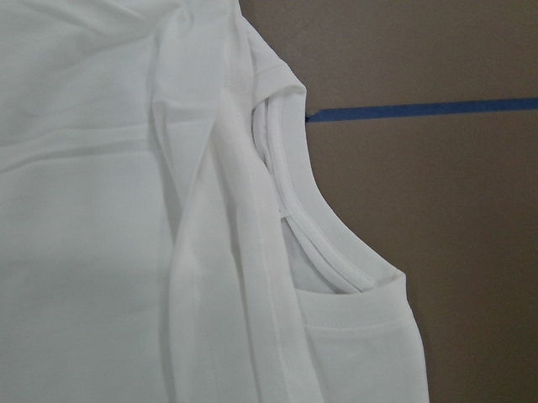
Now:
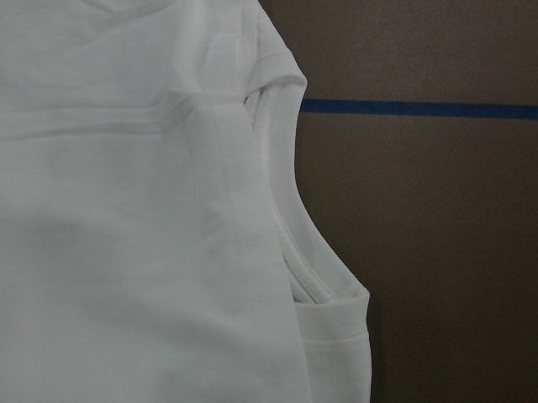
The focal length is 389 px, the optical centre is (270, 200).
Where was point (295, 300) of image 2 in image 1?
[340, 293]
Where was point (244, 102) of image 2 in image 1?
[252, 114]
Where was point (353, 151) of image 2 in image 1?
[360, 150]
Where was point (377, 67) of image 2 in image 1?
[363, 74]
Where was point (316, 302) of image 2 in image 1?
[361, 291]
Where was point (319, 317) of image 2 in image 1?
[366, 304]
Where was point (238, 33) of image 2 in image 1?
[231, 48]
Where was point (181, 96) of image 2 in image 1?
[189, 112]
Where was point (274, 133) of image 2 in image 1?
[287, 141]
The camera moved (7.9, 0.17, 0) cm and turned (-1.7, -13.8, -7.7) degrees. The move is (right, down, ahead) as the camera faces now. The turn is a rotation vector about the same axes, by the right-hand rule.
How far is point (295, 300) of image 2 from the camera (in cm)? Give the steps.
Same point in image 1: (340, 293)
Lens distortion: small
Without the rotation = (340, 293) rotated by (1.7, 13.8, 7.7) degrees = (428, 303)
Shift in x = 428 - 295 = 133 px
Pixels from centre = 428 - 270 = 158 px
Depth = (focal length × move right - pixels from centre × move ahead) / shift = (389 × 7.9 - 158 × 0) / 133 = (3073.1 - 0) / 133 = 3073.1 / 133 = 23.1 cm
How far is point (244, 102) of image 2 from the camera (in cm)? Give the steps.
Same point in image 1: (252, 114)
Lens distortion: small
Without the rotation = (252, 114) rotated by (1.7, 13.8, 7.7) degrees = (360, 105)
Shift in x = 360 - 244 = 116 px
Pixels from centre = 360 - 270 = 90 px
Depth = (focal length × move right - pixels from centre × move ahead) / shift = (389 × 7.9 - 90 × 0) / 116 = (3073.1 - 0) / 116 = 3073.1 / 116 = 26.5 cm
